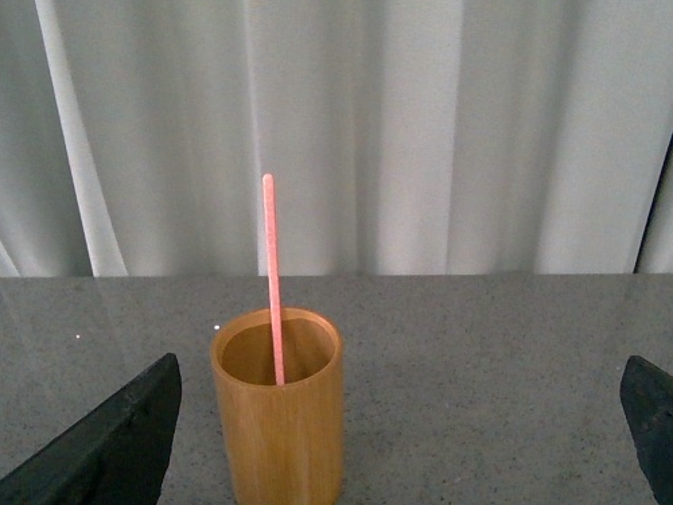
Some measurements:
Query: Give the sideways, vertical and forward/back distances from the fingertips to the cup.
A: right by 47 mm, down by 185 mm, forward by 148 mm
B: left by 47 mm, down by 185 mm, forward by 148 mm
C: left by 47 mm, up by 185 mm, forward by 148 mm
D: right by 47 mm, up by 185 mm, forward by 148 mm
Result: B: left by 47 mm, down by 185 mm, forward by 148 mm
